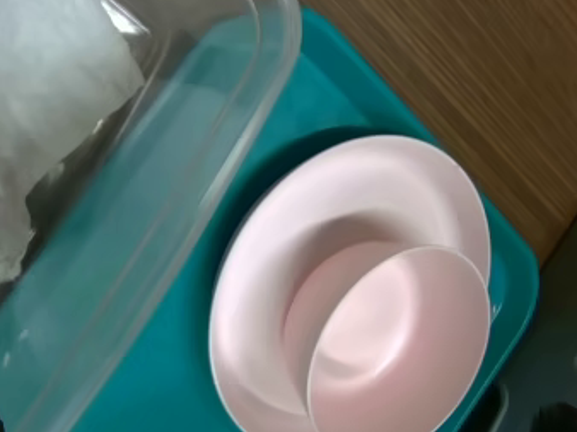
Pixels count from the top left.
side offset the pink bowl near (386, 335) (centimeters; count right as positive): 7
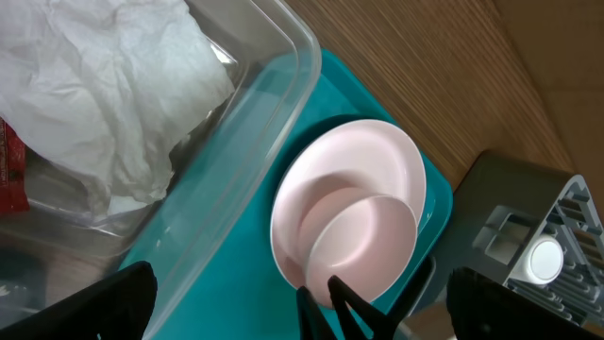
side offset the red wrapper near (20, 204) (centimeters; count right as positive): -15
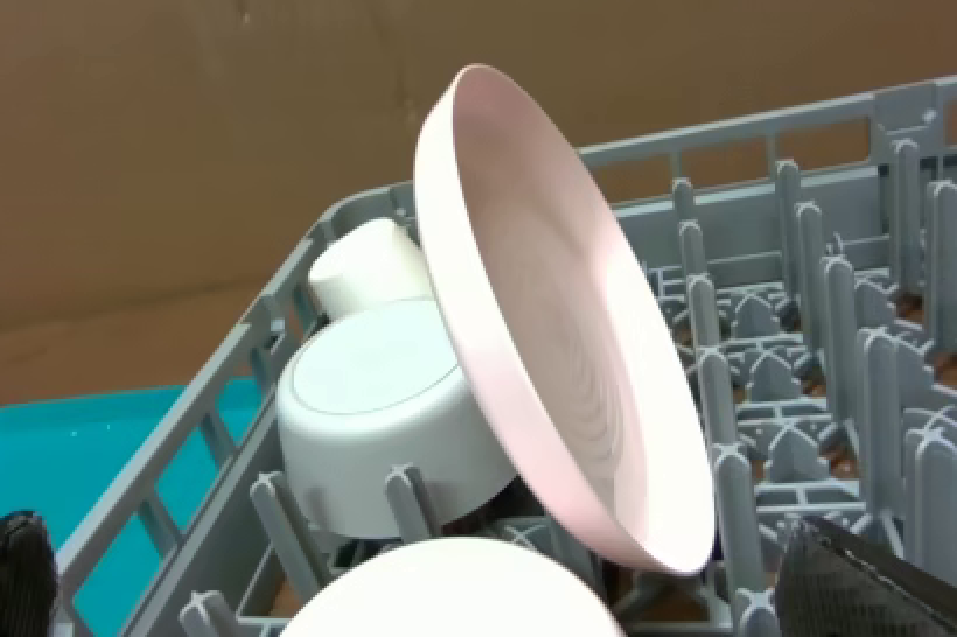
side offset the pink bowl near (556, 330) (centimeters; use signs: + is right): 5
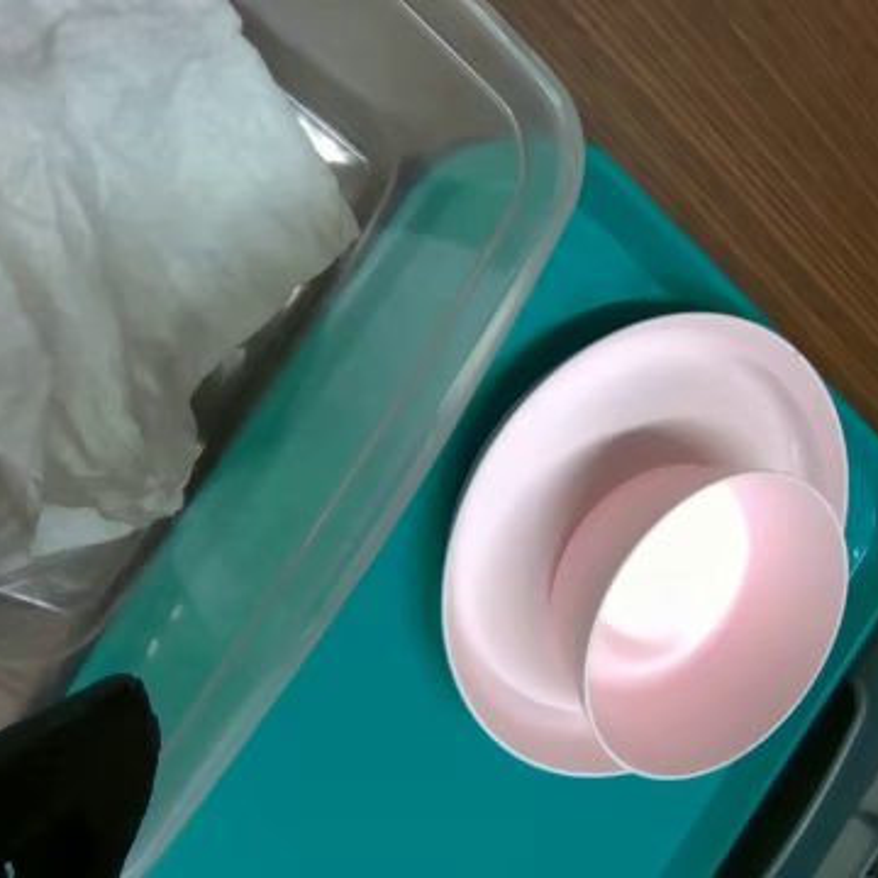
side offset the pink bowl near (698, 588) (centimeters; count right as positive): 7
